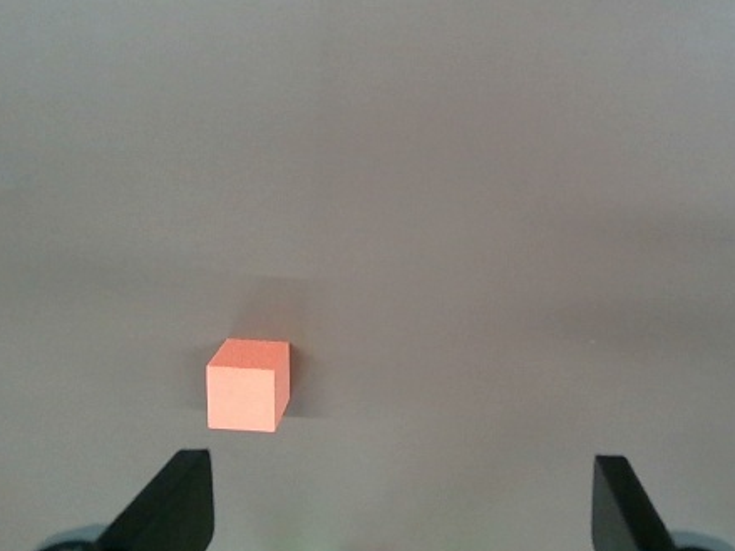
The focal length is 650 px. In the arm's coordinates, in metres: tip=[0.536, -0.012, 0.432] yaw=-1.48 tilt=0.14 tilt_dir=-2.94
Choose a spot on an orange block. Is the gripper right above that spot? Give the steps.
Orange block: pixel (248, 374)
Going straight down, the gripper lands at: (426, 175)
Gap right in the image ~ -0.161 m
Gap up in the image ~ -0.165 m
Image right, in the arm's axes = (cos(yaw), sin(yaw)) = (cos(-1.48), sin(-1.48)) = (0.091, -0.996)
Image up, in the arm's axes = (-sin(yaw), cos(yaw)) = (0.996, 0.091)
Move = gap right * image right + gap up * image up = -0.161 * (0.091, -0.996) + (-0.165) * (0.996, 0.091) = (-0.179, 0.145) m
Target = tip + move = (0.536, -0.012) + (-0.179, 0.145) = (0.357, 0.133) m
Length of the move = sqrt((-0.179)**2 + 0.145**2) = 0.230 m
Lined up (within 0.02 m)? 0.230 >= 0.02, so no
